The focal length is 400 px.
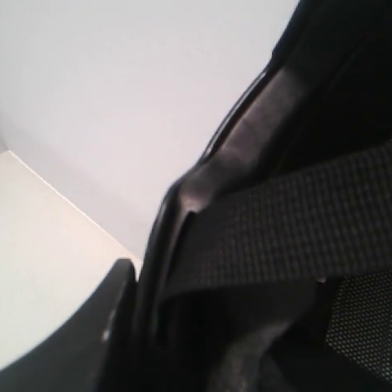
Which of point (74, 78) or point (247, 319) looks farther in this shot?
point (74, 78)

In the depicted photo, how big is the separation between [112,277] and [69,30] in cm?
97.6

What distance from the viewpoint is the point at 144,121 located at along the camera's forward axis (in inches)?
34.98

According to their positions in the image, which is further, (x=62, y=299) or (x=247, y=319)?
(x=62, y=299)

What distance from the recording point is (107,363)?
71mm

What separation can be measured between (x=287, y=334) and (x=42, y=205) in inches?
62.83

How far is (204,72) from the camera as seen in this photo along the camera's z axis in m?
0.685

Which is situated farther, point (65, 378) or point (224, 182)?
point (224, 182)

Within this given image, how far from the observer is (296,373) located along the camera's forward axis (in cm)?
6.5

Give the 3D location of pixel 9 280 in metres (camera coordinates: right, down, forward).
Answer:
(-0.608, 0.276, 1.314)

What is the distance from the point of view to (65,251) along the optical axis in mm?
1352

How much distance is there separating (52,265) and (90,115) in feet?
1.794

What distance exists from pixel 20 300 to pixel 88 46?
80.9 centimetres

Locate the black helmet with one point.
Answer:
[310,205]

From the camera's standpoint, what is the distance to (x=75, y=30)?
0.922 m

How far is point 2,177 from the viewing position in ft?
5.736

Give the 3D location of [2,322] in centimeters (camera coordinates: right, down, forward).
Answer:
(-57.9, 38.0, 120.9)

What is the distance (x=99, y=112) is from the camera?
1022mm
